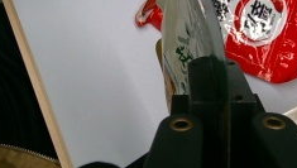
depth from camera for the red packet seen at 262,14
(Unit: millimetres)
325
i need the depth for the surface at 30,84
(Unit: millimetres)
391
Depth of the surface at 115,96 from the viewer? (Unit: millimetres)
317
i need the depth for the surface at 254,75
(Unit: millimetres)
305
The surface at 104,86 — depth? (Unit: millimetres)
321
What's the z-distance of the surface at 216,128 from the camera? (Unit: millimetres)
77
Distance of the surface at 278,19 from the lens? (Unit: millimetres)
319
